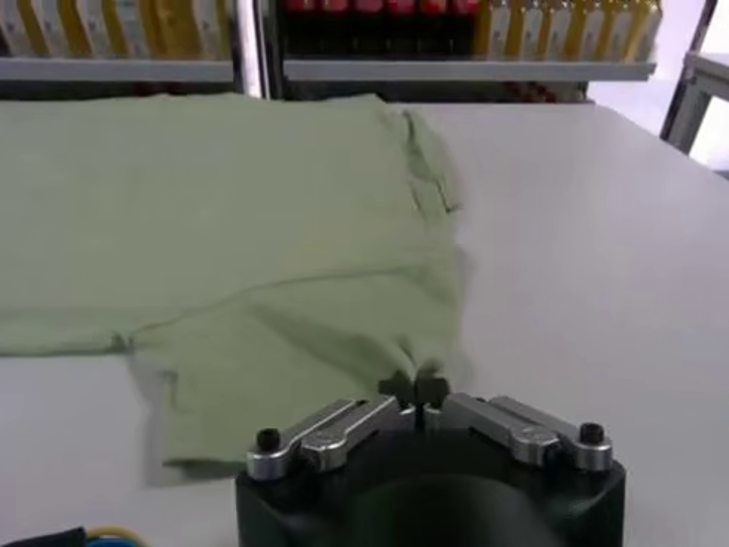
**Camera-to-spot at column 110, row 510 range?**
around 19.4cm

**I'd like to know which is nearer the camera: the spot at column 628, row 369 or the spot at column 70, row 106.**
the spot at column 628, row 369

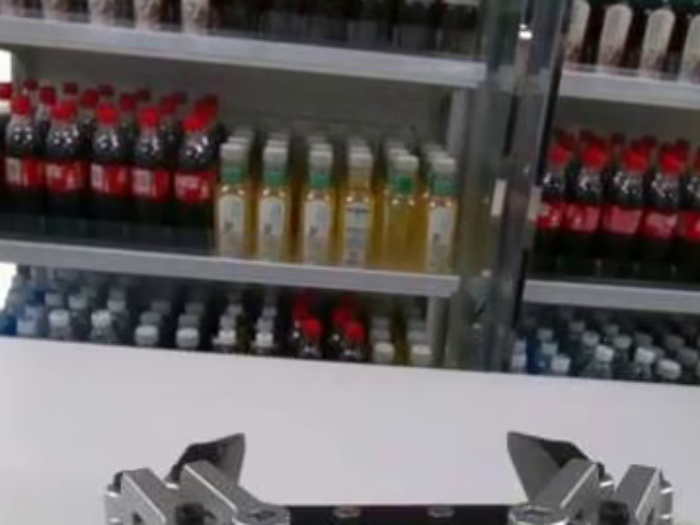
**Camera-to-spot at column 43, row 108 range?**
around 108.7cm

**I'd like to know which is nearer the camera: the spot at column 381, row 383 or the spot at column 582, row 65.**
the spot at column 381, row 383

